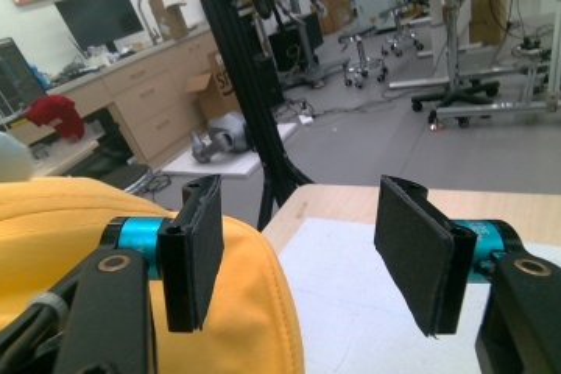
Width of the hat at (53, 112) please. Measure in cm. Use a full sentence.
The hat at (53, 112) has a width of 13 cm.

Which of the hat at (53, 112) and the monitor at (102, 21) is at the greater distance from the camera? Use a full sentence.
Between the hat at (53, 112) and the monitor at (102, 21), the one lying at greater depth is the monitor.

